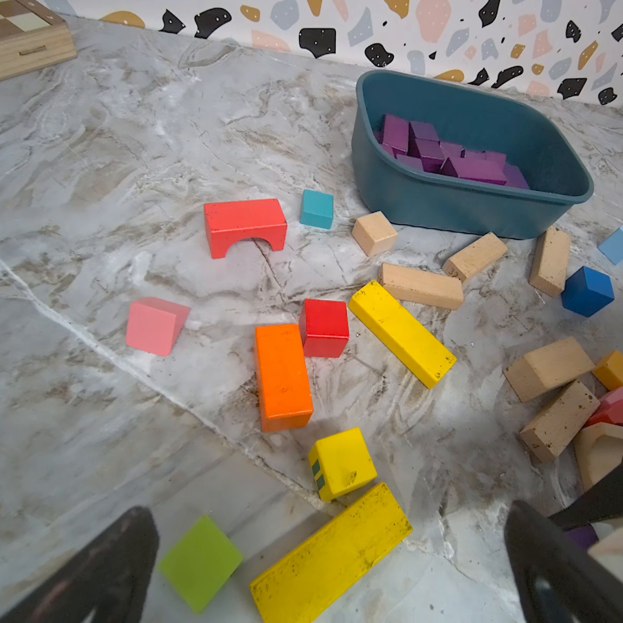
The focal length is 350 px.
end effector tip to the yellow bar at 401,332 distance	18 centimeters
the red arch block at 238,221 left-right relation to gripper	left
the green block at 203,559 left-right relation to gripper	left
the red arch block at 238,221 camera distance	26 centimeters
camera range to the green block at 203,559	17 centimeters
